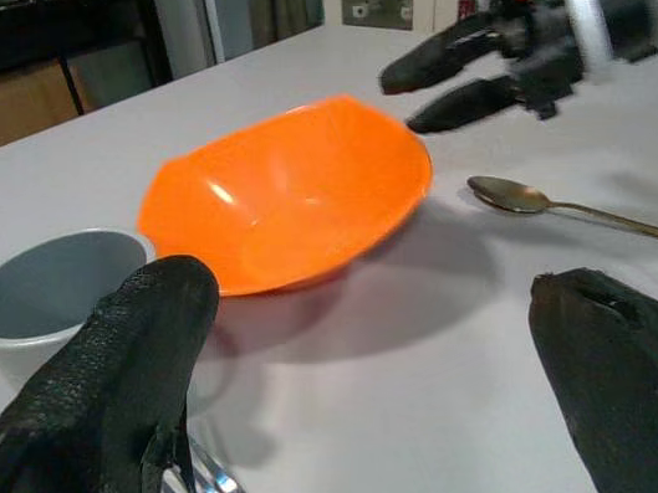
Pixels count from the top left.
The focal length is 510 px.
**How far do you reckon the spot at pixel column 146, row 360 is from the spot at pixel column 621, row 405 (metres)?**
about 0.069 m

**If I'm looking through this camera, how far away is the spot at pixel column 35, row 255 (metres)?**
about 0.243 m

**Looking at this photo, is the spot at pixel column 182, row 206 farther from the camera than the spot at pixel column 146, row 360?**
yes

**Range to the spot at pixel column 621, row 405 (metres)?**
about 0.074 m

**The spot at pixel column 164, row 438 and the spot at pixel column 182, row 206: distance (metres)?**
about 0.303 m

